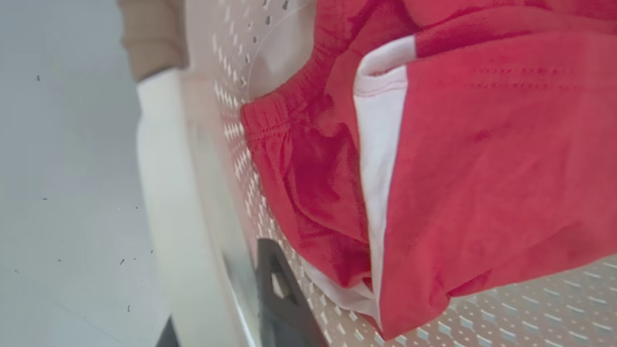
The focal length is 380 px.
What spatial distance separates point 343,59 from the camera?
133 mm

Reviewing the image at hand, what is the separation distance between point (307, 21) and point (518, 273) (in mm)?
123

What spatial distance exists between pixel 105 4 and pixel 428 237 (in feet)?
0.62

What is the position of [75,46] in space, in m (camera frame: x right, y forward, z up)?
(-0.123, 0.185, 0.069)

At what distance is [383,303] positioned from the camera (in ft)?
0.46

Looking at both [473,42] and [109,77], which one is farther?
[109,77]

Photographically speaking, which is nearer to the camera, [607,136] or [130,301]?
[607,136]

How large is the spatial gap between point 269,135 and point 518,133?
77 mm

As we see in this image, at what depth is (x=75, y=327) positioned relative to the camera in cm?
20.2

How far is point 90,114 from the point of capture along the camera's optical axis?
0.19 metres

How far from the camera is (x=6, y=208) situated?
0.618 ft

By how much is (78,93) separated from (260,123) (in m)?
0.12

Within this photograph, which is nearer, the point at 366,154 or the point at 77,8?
the point at 366,154

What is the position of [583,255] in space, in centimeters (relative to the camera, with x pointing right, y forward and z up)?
(9.6, 14.4, -2.9)

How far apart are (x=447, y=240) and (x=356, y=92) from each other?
2.28 inches

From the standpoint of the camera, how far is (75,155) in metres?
0.19

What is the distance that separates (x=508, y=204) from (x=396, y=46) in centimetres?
6.1

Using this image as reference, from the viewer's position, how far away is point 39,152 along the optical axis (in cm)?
19.0

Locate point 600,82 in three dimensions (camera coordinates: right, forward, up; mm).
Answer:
(85, 122, 26)

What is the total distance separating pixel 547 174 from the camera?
0.414ft

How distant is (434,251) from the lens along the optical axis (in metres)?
0.13
